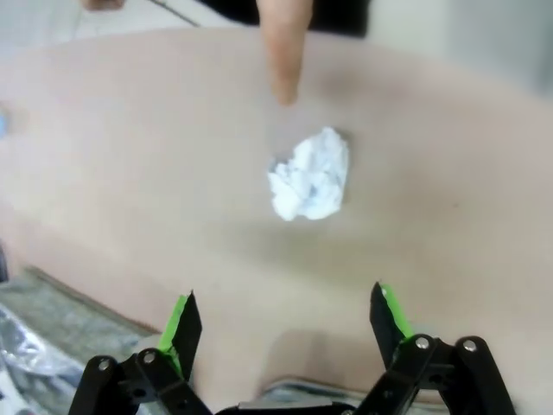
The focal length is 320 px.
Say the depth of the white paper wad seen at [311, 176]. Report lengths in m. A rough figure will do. 0.20 metres
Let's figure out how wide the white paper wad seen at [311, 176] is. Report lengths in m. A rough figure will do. 0.05 metres
